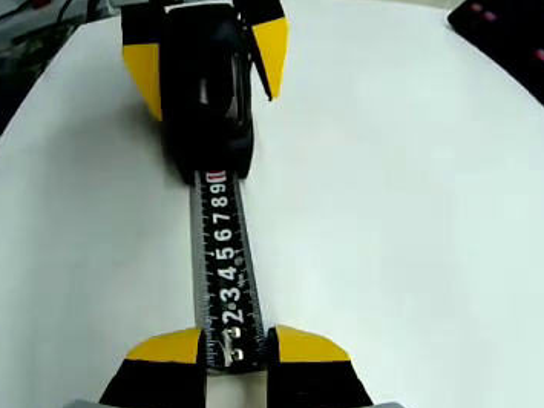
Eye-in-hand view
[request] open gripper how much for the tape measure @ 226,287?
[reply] Somewhere near 25 millimetres.
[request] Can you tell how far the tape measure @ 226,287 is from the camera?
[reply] Its depth is about 132 millimetres.
